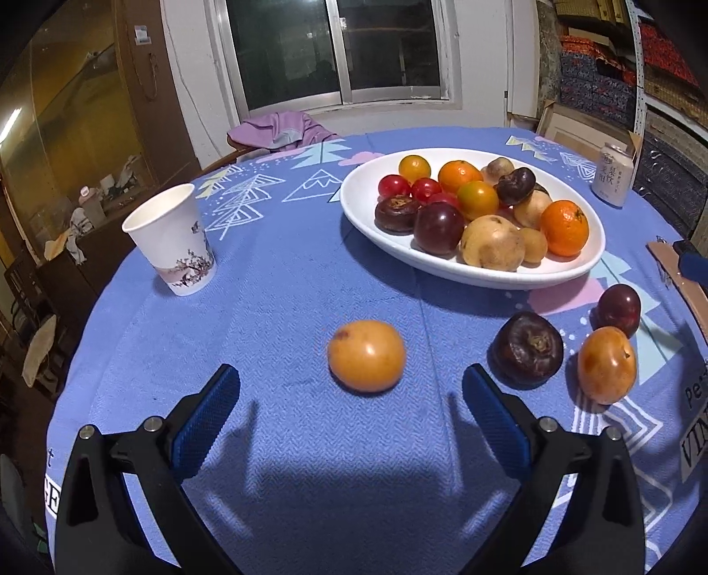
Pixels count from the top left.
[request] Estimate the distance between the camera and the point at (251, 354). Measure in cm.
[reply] approx. 16cm
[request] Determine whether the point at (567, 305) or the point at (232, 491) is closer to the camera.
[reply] the point at (232, 491)
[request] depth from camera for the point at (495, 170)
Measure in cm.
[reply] approx. 24cm
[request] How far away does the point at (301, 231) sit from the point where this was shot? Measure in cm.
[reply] approx. 26cm
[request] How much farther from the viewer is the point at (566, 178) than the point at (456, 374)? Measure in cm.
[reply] approx. 17cm
